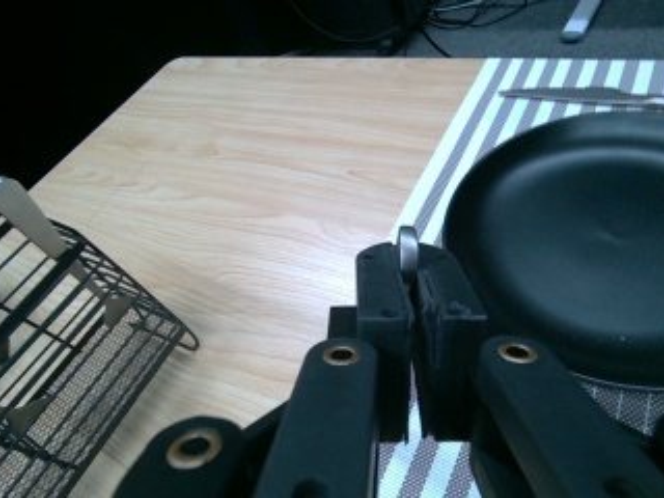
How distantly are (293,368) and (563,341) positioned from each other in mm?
171

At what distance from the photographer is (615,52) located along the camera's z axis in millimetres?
1316

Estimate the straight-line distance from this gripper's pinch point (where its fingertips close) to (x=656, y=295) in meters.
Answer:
0.22

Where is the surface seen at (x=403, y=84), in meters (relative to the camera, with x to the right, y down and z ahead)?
(0.076, -0.174, 0.470)

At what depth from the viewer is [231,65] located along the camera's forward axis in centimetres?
62.5

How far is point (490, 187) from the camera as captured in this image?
0.32 m

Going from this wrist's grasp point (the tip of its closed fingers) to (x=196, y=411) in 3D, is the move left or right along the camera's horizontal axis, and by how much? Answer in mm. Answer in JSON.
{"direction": "left", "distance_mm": 109}

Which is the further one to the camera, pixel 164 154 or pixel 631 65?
pixel 164 154

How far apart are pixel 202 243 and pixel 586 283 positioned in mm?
314

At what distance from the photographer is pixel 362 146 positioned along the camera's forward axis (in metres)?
0.43

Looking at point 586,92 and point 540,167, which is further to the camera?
point 586,92

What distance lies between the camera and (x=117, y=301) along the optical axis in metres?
0.31

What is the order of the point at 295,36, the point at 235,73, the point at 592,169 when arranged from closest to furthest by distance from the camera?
the point at 592,169 < the point at 235,73 < the point at 295,36

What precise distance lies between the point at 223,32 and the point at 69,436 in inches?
61.65

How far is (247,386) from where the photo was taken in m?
0.31

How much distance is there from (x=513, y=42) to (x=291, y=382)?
160.0cm

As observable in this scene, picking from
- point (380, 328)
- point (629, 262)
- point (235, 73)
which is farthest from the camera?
point (235, 73)

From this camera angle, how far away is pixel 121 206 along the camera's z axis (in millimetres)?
498

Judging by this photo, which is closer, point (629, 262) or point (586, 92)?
point (629, 262)

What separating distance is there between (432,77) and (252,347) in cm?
32.4

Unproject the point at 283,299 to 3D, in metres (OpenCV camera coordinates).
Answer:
(-0.036, 0.039, 0.348)

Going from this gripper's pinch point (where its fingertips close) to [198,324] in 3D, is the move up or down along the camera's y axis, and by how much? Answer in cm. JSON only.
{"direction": "down", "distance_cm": 5.3}

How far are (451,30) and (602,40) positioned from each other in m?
0.54

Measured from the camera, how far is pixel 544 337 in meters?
0.24

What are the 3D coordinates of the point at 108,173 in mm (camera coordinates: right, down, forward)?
(-262, -89, 550)

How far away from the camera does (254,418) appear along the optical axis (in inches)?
11.68

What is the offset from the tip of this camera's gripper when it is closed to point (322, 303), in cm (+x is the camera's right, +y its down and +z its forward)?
(-2.3, 3.4, 22.1)
